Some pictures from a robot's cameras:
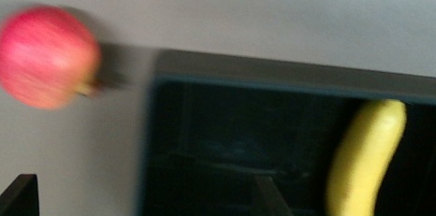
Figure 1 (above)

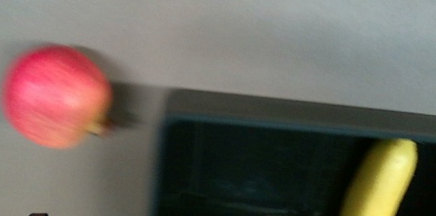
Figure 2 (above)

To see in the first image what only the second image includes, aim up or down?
Up
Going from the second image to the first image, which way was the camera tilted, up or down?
Down
